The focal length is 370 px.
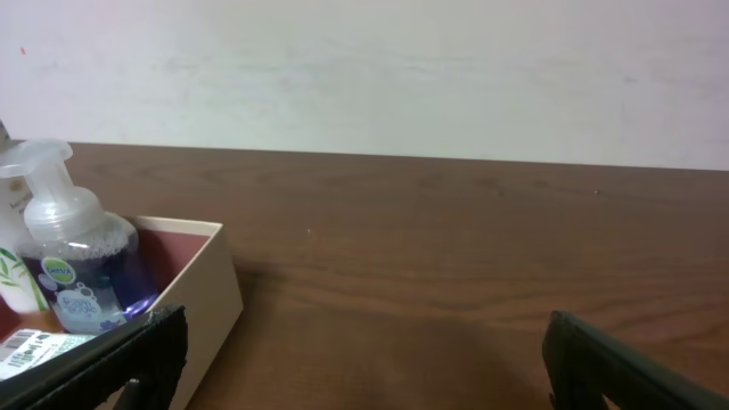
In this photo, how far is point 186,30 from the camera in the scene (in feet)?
1.892

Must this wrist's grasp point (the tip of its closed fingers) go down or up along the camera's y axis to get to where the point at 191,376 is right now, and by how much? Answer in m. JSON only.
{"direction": "down", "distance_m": 0.086}

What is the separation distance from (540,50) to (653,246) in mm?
292

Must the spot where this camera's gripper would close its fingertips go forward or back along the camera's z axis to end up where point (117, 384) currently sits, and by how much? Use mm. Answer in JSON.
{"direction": "back", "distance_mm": 22}

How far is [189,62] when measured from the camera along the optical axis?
60.1 centimetres

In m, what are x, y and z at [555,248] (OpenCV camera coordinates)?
(0.209, 0.049, 0.396)

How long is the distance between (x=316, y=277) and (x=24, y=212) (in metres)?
0.234

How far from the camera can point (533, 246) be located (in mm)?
401

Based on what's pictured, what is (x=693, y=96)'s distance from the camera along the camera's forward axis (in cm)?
51.2

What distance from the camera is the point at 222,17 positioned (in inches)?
22.00

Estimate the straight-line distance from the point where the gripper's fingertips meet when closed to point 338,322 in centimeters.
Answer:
23.1

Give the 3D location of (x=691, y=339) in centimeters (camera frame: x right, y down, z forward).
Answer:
(26.4, 10.9, 29.3)

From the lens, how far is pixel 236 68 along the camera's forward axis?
0.593 metres

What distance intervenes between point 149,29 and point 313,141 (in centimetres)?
31.4

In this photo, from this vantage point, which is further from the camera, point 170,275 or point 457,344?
point 170,275

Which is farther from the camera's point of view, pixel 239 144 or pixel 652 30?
pixel 239 144

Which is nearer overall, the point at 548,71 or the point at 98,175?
the point at 548,71

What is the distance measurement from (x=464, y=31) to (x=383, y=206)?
0.274 metres

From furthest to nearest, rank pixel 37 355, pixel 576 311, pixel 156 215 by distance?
pixel 156 215 > pixel 576 311 > pixel 37 355

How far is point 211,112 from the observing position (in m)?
0.638

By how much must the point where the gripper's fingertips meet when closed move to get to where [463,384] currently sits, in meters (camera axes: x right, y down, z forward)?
(0.073, 0.095, 0.170)

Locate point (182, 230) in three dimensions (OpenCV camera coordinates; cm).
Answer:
(-14.2, 2.2, 29.3)

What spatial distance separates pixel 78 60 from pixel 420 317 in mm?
714

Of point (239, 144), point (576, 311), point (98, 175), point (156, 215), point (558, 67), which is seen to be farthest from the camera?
point (239, 144)

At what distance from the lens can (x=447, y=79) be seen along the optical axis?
549 mm

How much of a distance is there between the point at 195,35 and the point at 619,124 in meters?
0.663

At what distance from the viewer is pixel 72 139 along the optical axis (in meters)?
0.714
